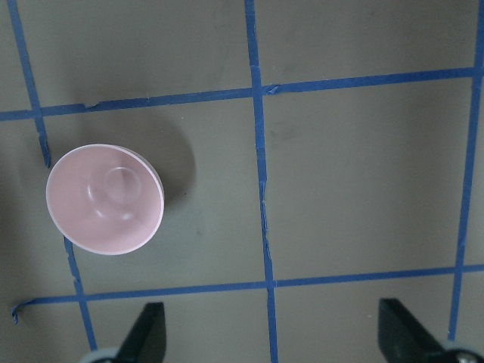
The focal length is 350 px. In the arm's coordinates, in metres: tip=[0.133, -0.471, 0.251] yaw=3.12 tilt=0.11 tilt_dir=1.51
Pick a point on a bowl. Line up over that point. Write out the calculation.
Bowl: at (104, 196)
Spot straight below the gripper: (256, 186)
Error right in the picture ≈ -0.179 m
Error up in the picture ≈ -0.009 m
Picture right, in the arm's axes = (cos(yaw), sin(yaw)) = (cos(3.12), sin(3.12)) = (-1.000, 0.022)
Picture up, in the arm's axes = (-sin(yaw), cos(yaw)) = (-0.022, -1.000)
Move = error right × picture right + error up × picture up = -0.179 × (-1.000, 0.022) + (-0.009) × (-0.022, -1.000) = (0.179, 0.005) m
Target = tip + move = (0.133, -0.471) + (0.179, 0.005) = (0.312, -0.466) m
Distance to move = √(0.179² + 0.005²) = 0.179 m
Lined up to begin with (within 0.02 m)? 0.179 ≥ 0.02, so no
